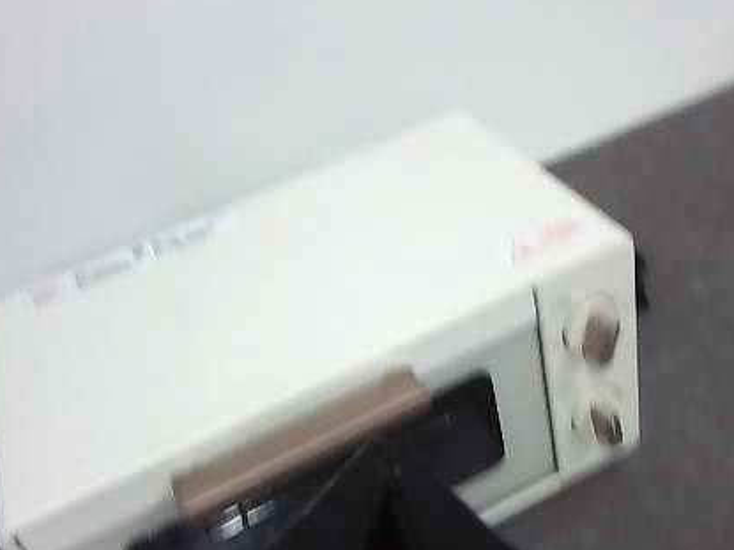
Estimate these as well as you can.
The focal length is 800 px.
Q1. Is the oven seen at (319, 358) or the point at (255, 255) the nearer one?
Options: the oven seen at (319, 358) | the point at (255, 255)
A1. the oven seen at (319, 358)

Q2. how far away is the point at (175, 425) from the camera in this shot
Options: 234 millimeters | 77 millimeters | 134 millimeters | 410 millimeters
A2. 410 millimeters

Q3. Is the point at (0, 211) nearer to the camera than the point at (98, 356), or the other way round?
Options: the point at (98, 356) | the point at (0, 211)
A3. the point at (98, 356)

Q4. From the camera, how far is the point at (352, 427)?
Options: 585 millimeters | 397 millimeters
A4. 397 millimeters

